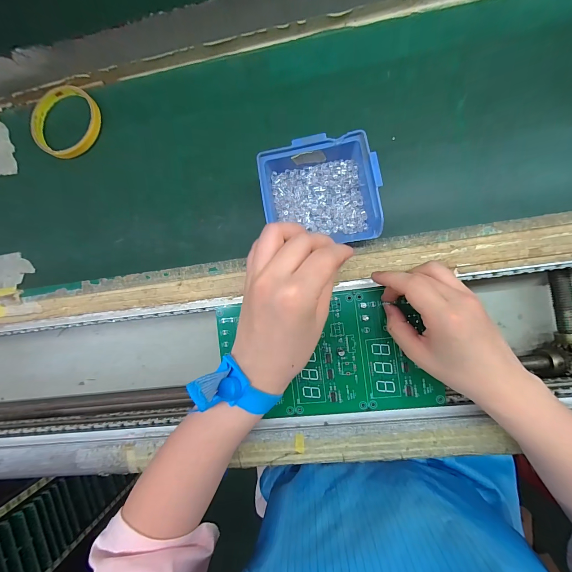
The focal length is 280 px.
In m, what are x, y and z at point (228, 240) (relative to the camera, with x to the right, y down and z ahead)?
(-0.064, -0.051, 0.310)

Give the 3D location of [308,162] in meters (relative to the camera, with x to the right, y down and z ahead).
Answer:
(0.022, -0.125, 0.284)

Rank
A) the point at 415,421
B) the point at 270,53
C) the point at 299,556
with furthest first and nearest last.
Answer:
1. the point at 270,53
2. the point at 415,421
3. the point at 299,556

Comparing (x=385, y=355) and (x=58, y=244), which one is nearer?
(x=385, y=355)

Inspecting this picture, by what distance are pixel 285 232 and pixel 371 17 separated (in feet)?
0.90

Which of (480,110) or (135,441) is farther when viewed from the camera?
(135,441)

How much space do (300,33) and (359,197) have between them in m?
0.20

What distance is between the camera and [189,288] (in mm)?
309

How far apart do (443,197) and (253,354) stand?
24.0 cm

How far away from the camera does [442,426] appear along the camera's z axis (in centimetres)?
27.4

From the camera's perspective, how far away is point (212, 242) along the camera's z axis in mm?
308

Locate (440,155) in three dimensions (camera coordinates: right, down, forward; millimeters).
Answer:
(155, -131, 281)

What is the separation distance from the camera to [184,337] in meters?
0.44

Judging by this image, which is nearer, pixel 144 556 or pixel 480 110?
pixel 144 556

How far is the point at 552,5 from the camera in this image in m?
0.27

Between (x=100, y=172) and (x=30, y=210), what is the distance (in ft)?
0.34

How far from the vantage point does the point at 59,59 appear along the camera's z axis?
0.30 metres

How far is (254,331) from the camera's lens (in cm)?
19.6

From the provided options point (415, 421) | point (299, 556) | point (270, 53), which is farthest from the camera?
point (270, 53)

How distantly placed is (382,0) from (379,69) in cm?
6.1

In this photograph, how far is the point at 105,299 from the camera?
32.1 centimetres

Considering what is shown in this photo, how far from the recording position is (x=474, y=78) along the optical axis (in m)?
0.28

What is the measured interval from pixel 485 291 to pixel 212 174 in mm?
387
